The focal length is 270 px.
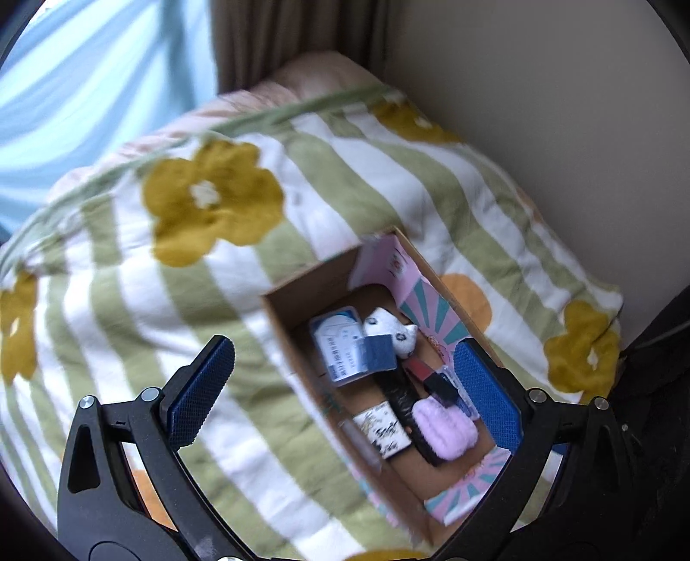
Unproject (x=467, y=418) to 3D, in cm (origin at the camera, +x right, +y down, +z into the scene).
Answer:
(13.7, 17.2, 23.8)

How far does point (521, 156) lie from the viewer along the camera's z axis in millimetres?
558

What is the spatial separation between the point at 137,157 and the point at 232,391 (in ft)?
1.65

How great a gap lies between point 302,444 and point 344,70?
0.80 metres

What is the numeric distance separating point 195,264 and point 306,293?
16.2cm

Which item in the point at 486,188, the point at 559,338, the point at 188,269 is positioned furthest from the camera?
the point at 486,188

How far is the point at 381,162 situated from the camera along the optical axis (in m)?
0.42

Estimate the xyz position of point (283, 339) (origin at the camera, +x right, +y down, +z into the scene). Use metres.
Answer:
(-0.058, 0.070, 0.238)

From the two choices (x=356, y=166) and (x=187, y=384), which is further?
(x=356, y=166)

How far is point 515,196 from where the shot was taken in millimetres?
475

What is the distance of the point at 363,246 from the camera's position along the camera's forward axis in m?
0.30

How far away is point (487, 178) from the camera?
45.1 centimetres

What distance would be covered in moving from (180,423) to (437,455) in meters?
0.29

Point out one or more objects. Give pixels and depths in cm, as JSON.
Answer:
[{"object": "white case", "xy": [334, 345], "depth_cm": 29.7}, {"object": "pink fluffy cloth", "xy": [444, 427], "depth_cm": 22.4}, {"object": "striped flower blanket", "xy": [215, 202], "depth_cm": 38.1}, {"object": "panda toy", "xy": [390, 325], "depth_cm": 30.8}, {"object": "blue card", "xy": [380, 352], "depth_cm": 26.4}, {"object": "cardboard box", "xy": [298, 327], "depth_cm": 33.0}]

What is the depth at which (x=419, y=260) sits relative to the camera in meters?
0.29

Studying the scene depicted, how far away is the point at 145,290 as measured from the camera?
289mm

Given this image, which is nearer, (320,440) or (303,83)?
(320,440)

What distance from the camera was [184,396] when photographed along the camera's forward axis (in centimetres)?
6.8
